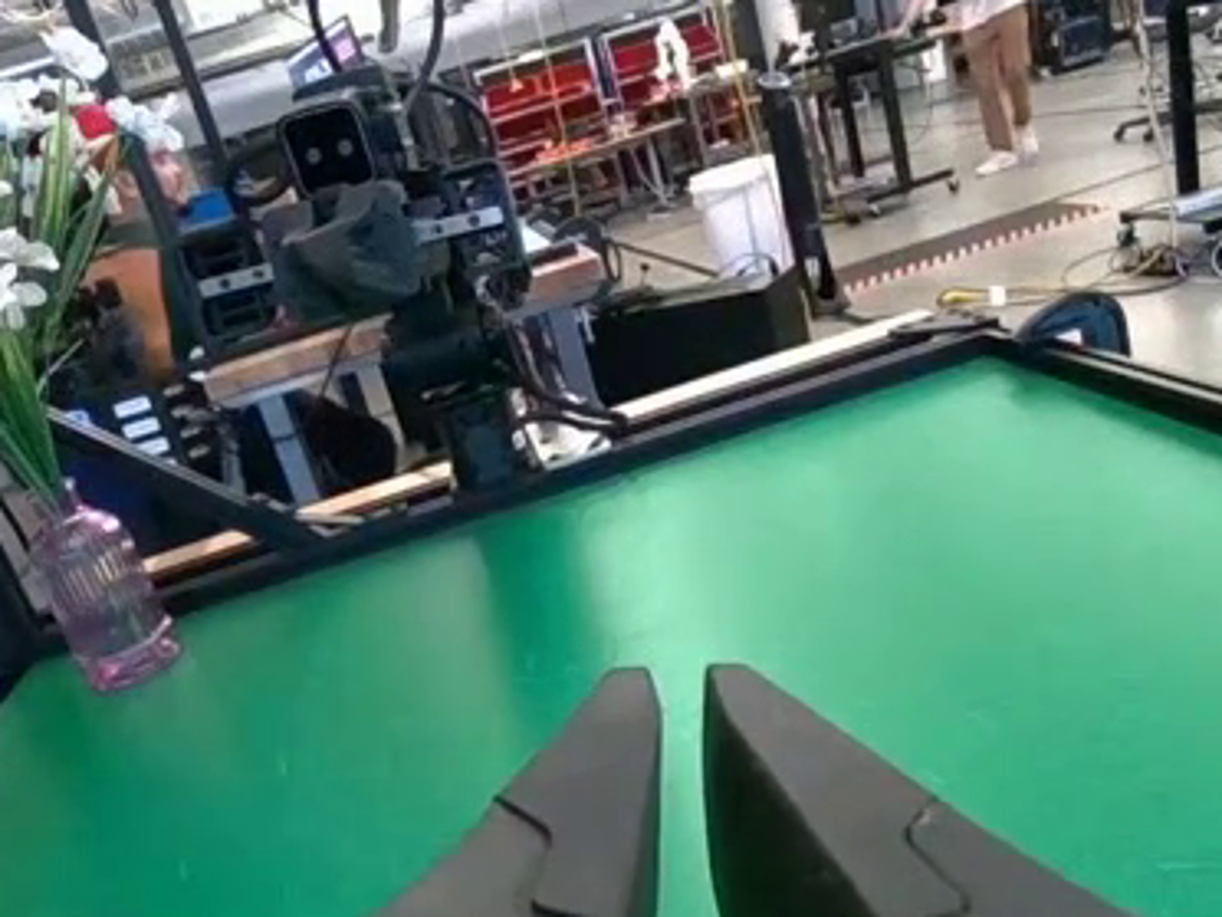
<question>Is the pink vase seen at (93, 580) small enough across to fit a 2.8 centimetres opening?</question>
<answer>no</answer>
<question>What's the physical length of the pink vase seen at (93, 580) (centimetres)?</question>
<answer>11.1</answer>
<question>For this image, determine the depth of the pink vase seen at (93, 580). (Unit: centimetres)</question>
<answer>63.8</answer>
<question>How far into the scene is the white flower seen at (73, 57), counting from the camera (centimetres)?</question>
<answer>63.9</answer>
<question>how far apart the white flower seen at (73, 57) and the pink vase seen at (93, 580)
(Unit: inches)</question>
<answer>12.4</answer>
